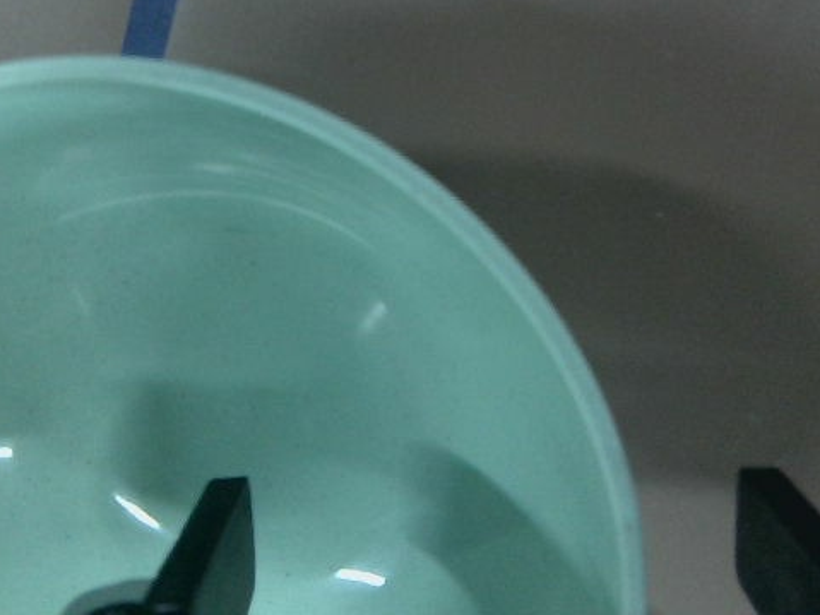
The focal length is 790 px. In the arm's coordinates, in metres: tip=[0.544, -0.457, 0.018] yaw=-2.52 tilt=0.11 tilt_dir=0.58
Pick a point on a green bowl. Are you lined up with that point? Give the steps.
Green bowl: pixel (158, 280)
Spot straight below the gripper: (489, 484)
Gap right in the image ≈ -0.067 m
Gap up in the image ≈ 0.043 m
Image right, in the arm's axes = (cos(yaw), sin(yaw)) = (cos(-2.52), sin(-2.52)) = (-0.813, -0.582)
Image up, in the arm's axes = (-sin(yaw), cos(yaw)) = (0.582, -0.813)
Move = gap right * image right + gap up * image up = -0.067 * (-0.813, -0.582) + 0.043 * (0.582, -0.813) = (0.079, 0.004) m
Target = tip + move = (0.544, -0.457) + (0.079, 0.004) = (0.623, -0.453) m
Length of the move = sqrt(0.079^2 + 0.004^2) = 0.079 m
Lined up (within 0.02 m)? 0.079 >= 0.02, so no
